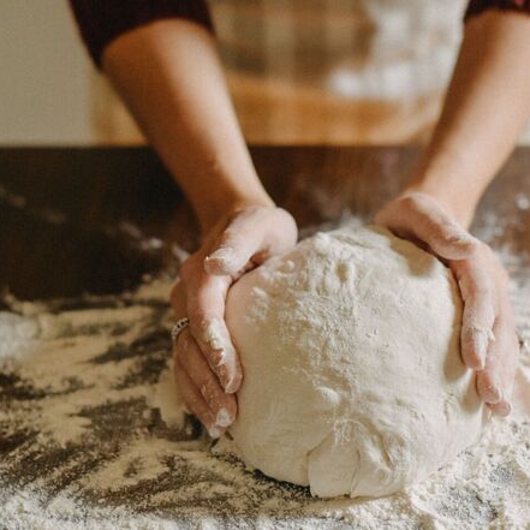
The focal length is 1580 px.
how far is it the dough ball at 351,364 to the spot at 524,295 0.30 metres
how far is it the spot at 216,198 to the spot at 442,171 0.22 metres
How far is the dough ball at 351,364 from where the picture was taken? 1.29 metres
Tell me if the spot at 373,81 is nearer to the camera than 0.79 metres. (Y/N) N
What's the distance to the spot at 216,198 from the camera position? 1.51 metres
